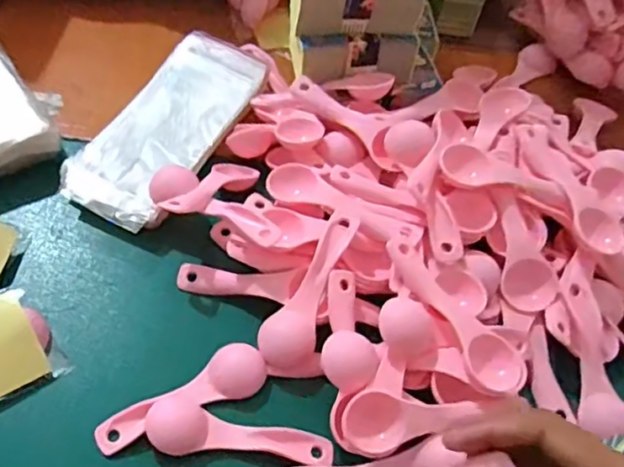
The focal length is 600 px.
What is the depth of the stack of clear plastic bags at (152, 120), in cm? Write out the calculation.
Opposite edges: (225, 43), (94, 214)
Actual size ≈ 17.4 cm
Size in the image = √((225 − 94)² + (214 − 43)²) = 215 px
Depth = focal length × actual size ÷ size in the image = 600 × 17.4 ÷ 215 = 48.6 cm
